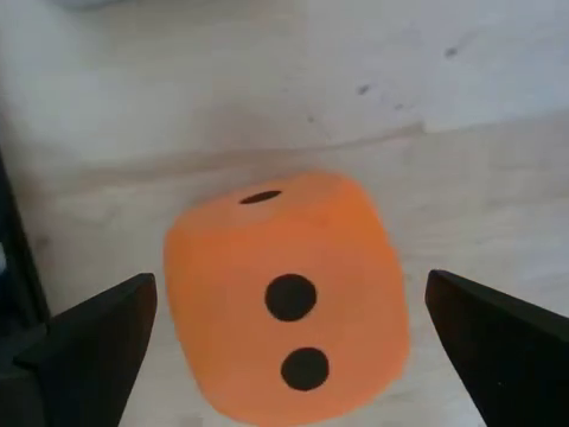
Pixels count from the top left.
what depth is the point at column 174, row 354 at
0.218 metres.

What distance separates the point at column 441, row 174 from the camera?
0.213 metres.

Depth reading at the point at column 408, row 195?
0.213 metres.

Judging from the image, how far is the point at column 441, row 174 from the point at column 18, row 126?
0.219 metres.

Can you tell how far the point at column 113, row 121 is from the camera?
0.185 metres.

